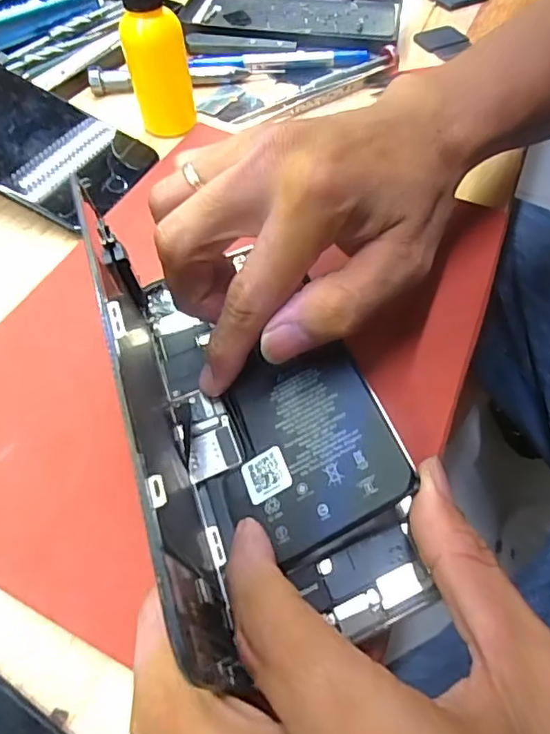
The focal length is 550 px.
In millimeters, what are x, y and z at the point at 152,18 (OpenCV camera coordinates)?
(-67, -191, 274)

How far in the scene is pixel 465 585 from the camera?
0.528ft

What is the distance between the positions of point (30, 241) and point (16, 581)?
0.555ft

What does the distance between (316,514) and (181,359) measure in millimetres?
85

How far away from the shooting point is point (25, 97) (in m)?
0.301

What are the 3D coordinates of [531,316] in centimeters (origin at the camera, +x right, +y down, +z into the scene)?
(23.5, -5.0, 48.9)

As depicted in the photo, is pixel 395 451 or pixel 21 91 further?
pixel 21 91

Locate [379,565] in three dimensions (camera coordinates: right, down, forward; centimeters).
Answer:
(3.5, 6.1, 19.3)

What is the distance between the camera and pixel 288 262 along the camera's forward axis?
0.187m

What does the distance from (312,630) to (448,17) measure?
468 mm

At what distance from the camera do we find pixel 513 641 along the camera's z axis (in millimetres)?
150

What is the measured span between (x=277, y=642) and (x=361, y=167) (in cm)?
14.0

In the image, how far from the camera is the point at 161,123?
324 mm

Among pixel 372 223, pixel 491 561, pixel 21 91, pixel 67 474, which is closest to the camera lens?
pixel 491 561

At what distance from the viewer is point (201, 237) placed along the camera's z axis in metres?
0.189

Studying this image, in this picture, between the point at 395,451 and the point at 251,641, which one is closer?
the point at 251,641

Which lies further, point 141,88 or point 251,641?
point 141,88

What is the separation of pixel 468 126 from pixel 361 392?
12.2 centimetres

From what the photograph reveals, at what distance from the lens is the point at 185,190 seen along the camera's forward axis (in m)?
0.201

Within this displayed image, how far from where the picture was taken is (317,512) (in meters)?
0.192

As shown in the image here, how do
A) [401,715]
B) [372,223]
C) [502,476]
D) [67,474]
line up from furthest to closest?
[502,476] > [67,474] > [372,223] > [401,715]

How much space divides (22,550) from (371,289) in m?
0.148

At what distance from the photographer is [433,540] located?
0.563 feet
